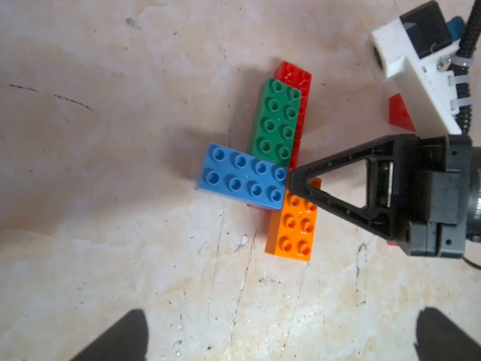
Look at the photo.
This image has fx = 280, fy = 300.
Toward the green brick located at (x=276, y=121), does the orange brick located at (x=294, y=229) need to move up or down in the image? Up.
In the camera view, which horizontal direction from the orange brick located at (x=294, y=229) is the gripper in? Left.
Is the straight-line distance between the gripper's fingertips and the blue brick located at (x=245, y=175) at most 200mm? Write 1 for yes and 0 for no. 1
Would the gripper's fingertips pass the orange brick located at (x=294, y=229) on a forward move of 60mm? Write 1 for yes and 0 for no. 0
